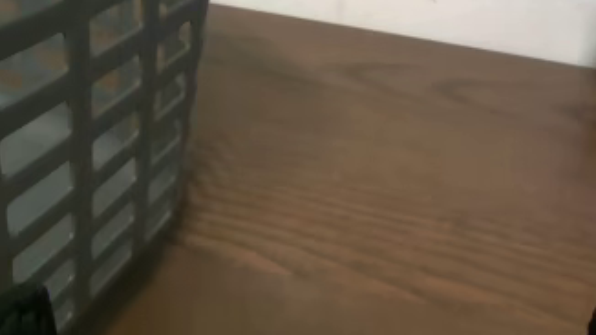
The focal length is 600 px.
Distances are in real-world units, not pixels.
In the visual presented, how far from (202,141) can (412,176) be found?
14.7 cm

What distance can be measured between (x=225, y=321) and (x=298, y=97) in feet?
0.739

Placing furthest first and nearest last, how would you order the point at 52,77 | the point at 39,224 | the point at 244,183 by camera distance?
the point at 244,183, the point at 39,224, the point at 52,77

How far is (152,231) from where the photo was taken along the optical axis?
28.0cm

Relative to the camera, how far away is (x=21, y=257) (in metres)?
0.189

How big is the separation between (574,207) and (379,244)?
14.9cm

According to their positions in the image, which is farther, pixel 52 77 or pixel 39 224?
pixel 39 224

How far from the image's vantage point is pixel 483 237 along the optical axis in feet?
1.203

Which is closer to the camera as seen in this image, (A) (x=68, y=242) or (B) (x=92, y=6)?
(B) (x=92, y=6)

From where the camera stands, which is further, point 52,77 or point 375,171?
point 375,171

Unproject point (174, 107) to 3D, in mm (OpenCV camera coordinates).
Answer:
(-50, -25, 241)

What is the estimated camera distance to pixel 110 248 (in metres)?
0.242

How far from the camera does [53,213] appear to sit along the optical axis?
0.192 meters

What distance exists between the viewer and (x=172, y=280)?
0.315 metres

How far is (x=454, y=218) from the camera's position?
37.8cm

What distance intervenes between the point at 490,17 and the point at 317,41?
0.577ft

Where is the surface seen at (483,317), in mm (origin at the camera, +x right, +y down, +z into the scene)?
(97, 78, 317)

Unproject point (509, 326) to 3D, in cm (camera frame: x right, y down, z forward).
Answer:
(11.0, 8.2, 31.4)

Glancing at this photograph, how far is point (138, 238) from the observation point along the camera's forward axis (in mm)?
264

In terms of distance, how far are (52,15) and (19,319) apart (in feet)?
0.293

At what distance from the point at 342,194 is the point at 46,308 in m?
0.294

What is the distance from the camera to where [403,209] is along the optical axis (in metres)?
0.380

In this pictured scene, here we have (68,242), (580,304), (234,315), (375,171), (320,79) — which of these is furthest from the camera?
(320,79)
